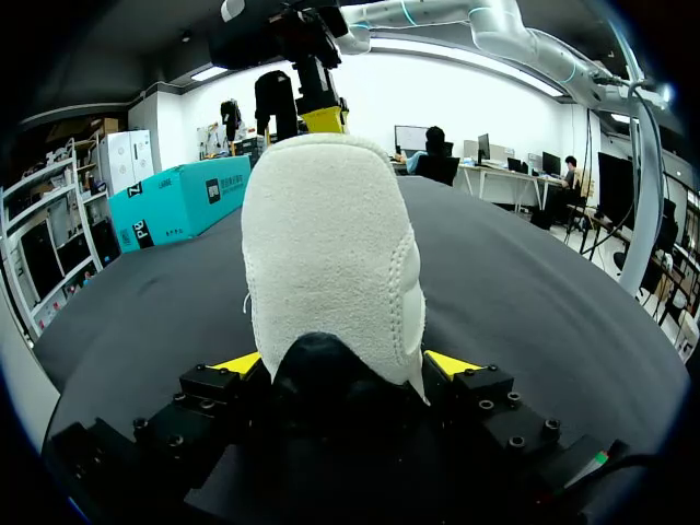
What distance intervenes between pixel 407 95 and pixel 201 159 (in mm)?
3229

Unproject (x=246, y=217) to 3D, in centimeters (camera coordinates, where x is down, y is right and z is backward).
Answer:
(-1.9, -3.7, -7.8)

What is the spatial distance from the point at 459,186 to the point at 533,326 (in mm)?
3388

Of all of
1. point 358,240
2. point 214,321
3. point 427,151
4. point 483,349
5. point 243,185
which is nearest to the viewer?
point 358,240

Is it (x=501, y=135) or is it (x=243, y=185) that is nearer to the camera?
(x=243, y=185)

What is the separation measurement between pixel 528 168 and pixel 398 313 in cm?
398.1

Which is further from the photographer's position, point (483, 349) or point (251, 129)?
point (251, 129)

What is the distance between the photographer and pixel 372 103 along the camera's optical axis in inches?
101.68

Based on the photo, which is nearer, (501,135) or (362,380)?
(362,380)

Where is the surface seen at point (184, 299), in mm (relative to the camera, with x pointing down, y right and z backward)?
(34, -179, -205)

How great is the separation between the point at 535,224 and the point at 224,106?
447.2 cm

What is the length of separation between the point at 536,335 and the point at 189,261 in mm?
422

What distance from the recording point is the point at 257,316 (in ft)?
0.267

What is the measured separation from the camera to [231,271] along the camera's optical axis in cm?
25.3

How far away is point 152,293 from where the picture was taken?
21.5cm

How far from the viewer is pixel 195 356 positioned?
13.6cm

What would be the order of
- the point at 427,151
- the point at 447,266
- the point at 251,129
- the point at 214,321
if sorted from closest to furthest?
1. the point at 214,321
2. the point at 447,266
3. the point at 427,151
4. the point at 251,129

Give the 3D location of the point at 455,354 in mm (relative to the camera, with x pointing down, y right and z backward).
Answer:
(55, 68, -129)

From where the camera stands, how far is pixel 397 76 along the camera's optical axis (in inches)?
94.32

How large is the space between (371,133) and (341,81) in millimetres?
914

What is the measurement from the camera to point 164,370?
119mm

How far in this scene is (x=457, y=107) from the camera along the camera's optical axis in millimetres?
2594

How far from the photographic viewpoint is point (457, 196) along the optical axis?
1.872ft
